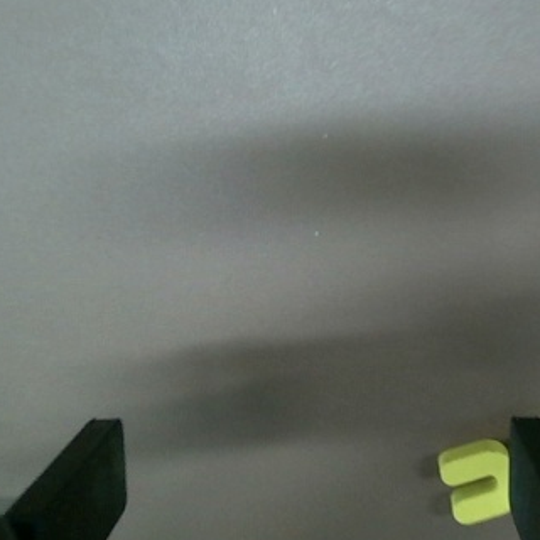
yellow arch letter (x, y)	[476, 480]
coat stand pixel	not in frame
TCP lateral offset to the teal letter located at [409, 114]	not found
